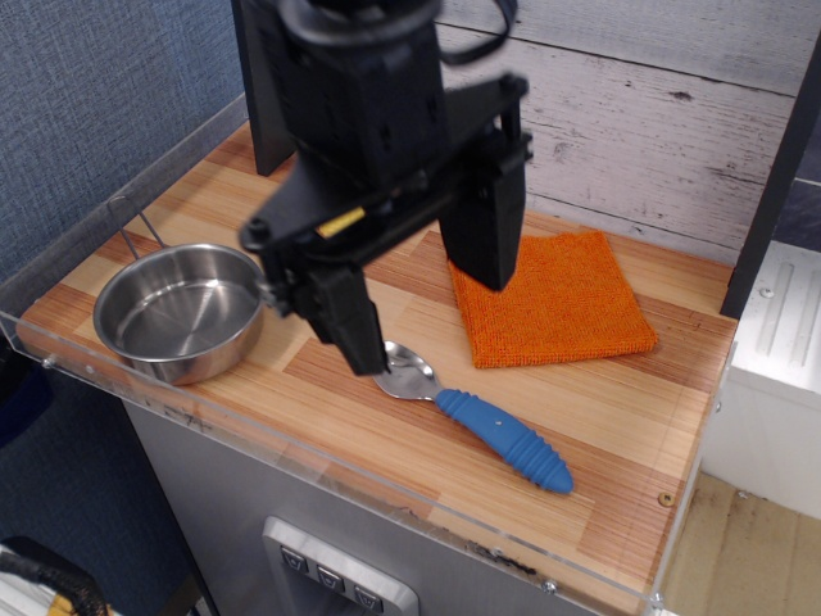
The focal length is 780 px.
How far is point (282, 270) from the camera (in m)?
0.21
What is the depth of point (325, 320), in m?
0.22
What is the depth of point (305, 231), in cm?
20.7
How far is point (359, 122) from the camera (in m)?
0.20
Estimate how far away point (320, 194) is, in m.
0.21
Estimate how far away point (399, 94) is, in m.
0.20
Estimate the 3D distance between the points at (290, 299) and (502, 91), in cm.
9.1
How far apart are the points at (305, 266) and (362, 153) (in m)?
0.04
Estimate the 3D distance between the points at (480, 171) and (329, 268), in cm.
6.1
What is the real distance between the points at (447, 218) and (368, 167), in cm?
6.9
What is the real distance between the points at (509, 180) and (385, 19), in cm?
7.5
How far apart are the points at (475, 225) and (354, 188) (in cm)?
5.9
